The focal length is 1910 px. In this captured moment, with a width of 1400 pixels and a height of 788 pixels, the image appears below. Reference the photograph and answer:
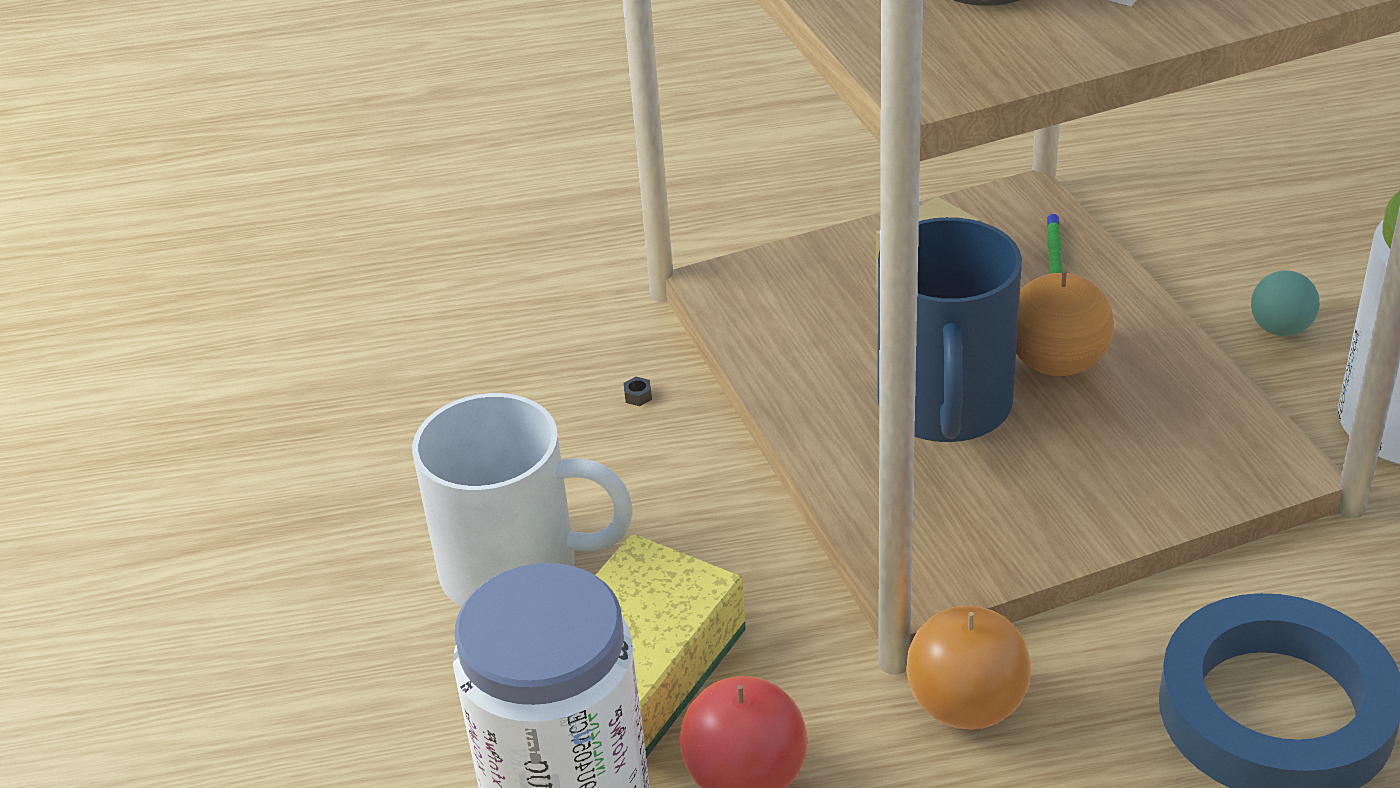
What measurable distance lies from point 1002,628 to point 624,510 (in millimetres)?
209

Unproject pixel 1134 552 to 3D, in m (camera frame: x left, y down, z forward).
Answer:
(-0.229, 0.083, 1.007)

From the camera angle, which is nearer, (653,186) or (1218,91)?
(653,186)

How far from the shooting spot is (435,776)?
0.942 metres

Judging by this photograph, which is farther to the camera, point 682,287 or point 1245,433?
point 682,287

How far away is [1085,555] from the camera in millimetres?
1007

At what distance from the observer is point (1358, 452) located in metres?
1.012

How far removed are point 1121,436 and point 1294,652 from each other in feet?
0.544

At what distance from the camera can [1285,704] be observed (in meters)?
0.946

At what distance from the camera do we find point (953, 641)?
0.917m

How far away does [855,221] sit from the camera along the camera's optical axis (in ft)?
4.098

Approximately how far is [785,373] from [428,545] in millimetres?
234

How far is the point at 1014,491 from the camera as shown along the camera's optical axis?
1.047m

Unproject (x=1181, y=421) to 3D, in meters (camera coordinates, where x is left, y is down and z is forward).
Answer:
(-0.273, 0.016, 1.083)

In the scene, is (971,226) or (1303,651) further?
(971,226)

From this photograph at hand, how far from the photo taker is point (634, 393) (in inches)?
45.00

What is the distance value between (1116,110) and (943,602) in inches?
20.37
